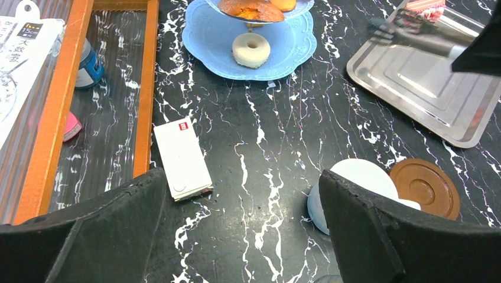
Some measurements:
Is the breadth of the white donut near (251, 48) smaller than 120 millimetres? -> Yep.
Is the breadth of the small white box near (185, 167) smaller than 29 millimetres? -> Nope.
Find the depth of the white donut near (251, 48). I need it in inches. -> 17.8
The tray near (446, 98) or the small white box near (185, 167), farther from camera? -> tray
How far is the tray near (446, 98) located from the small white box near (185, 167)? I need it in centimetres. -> 49.3
